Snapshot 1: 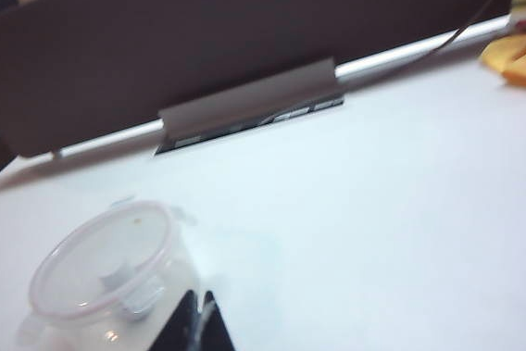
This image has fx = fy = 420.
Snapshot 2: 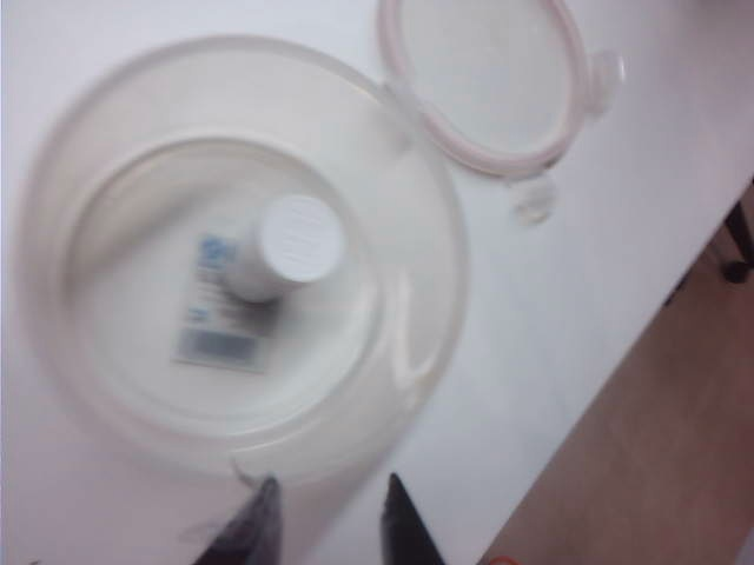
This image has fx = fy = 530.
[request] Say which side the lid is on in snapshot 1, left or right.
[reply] Left.
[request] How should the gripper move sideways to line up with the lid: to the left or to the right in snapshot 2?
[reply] Right.
